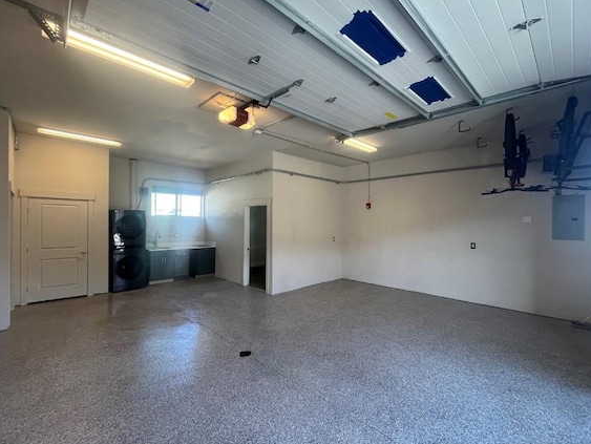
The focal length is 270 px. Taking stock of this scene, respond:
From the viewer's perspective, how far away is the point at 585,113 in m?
3.36

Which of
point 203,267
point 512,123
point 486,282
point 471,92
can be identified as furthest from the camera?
point 203,267

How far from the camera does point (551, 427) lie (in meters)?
1.97

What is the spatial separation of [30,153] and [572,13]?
290 inches

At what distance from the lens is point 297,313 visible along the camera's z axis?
4550 millimetres

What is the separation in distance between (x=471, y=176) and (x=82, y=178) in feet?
25.0

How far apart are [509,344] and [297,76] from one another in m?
4.09

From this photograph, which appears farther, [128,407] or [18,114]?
[18,114]

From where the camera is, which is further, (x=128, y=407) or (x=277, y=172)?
(x=277, y=172)

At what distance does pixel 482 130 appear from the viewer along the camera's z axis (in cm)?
446

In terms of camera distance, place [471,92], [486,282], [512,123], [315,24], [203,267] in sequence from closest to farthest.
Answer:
1. [315,24]
2. [471,92]
3. [512,123]
4. [486,282]
5. [203,267]

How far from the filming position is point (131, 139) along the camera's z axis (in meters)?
5.19

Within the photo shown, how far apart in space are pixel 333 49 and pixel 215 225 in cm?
602

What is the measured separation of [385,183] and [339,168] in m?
1.37

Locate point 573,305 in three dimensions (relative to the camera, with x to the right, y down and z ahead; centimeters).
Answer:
(436, 132, 412)

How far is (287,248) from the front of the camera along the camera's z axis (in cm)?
602

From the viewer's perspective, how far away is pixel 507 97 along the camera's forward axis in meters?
3.06

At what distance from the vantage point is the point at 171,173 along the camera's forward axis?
24.3 feet

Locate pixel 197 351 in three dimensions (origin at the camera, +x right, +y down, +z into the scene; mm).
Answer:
(-1138, 1517, 3187)

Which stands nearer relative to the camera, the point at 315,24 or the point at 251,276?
the point at 315,24

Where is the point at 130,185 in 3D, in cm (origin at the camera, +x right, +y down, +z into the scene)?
(-405, -90, 679)

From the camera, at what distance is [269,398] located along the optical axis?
2315 millimetres

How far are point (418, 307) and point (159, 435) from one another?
4.37 meters
